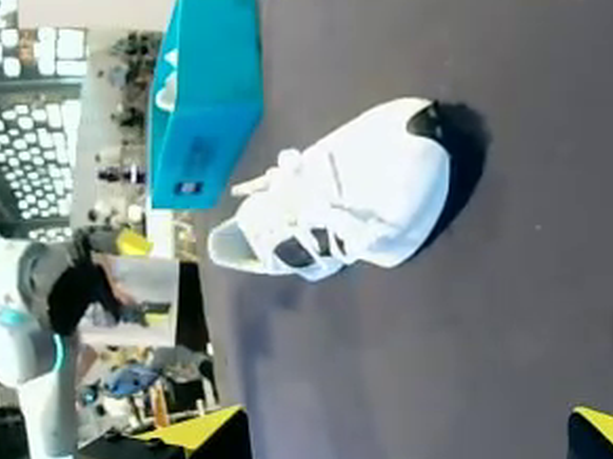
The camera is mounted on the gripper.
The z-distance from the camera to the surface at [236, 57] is 668 mm.
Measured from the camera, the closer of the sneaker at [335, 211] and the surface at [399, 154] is the surface at [399, 154].
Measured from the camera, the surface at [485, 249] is 279 mm away.
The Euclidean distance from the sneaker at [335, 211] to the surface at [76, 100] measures 7566 mm.
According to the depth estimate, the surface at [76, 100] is 6438 mm from the camera.
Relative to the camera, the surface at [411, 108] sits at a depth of 273 mm.
